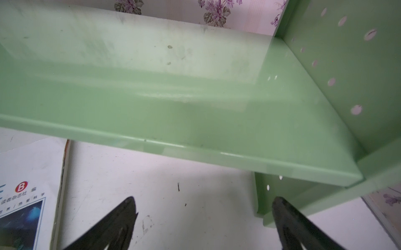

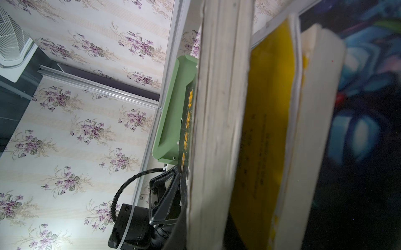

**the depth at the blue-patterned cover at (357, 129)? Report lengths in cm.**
5.8

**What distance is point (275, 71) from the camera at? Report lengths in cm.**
7.6

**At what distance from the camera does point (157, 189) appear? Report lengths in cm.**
23.1

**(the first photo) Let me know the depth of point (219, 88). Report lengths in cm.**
9.6

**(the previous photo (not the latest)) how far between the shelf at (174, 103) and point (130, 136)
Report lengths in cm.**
2.9

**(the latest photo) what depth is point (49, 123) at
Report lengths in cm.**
65.5

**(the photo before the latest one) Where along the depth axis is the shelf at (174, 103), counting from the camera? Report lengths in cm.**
8.3

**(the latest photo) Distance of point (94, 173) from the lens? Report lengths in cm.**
67.8

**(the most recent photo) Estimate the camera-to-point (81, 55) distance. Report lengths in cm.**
63.2

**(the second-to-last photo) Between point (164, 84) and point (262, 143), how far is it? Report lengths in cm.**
6.8

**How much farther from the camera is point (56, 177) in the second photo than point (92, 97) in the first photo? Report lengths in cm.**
54.8

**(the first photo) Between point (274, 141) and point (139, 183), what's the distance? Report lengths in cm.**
16.3

